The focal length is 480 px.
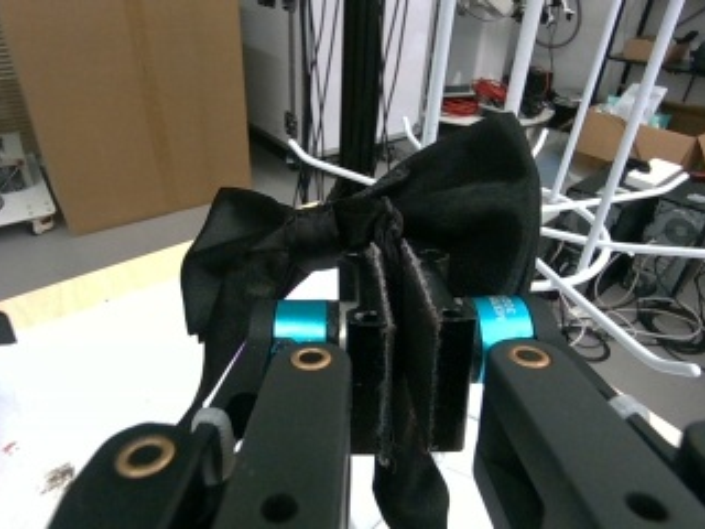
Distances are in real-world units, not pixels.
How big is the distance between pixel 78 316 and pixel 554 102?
3127 mm

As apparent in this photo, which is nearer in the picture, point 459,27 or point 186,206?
point 186,206

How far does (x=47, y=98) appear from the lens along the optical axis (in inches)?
57.90

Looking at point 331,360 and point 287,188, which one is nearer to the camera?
point 331,360

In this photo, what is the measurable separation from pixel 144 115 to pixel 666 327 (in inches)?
73.14

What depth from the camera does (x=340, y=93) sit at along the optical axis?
1288 mm

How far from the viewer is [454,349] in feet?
0.260

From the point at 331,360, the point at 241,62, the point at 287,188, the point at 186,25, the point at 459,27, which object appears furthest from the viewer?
the point at 459,27

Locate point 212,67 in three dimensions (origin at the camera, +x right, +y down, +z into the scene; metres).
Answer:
(-0.509, -0.717, 1.720)

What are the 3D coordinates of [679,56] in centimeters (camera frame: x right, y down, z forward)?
(169.9, -108.3, 251.8)

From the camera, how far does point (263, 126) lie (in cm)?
241.7

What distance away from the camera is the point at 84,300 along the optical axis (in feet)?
1.609

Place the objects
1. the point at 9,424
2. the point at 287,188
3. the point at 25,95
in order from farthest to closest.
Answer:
1. the point at 287,188
2. the point at 25,95
3. the point at 9,424

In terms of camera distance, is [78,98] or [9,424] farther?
[78,98]

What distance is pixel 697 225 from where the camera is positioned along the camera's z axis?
1435mm

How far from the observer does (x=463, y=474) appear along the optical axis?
334mm

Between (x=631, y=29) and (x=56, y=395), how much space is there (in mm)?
3354

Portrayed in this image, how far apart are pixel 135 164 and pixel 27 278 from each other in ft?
1.745

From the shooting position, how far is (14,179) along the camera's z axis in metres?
1.802

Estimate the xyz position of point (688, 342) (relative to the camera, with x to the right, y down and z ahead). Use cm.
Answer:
(100.2, 23.4, 145.0)

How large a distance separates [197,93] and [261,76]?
63.0 cm

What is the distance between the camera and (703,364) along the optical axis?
1393 mm

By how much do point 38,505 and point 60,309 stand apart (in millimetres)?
229
